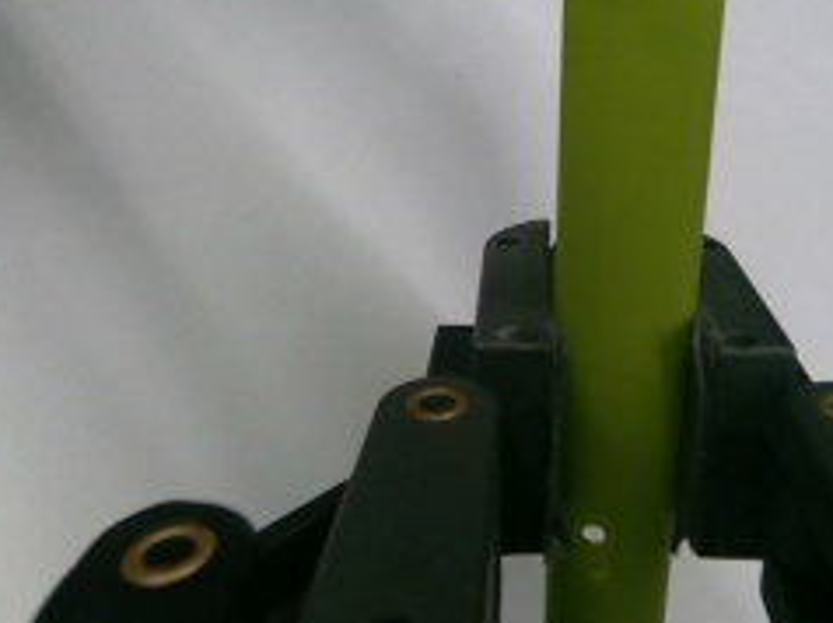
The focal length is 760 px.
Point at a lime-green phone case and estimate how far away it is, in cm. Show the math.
Pixel: (642, 159)
Edges: (559, 224), (703, 229)
Size in the image = √((703 - 559)² + (229 - 224)²) = 144 px
True size ≈ 1.5 cm
Distance from the camera = focal length × true size / size in the image = 760 × 1.5 / 144 = 7.9 cm
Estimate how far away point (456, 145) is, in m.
0.21
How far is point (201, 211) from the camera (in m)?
0.17
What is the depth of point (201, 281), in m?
0.16
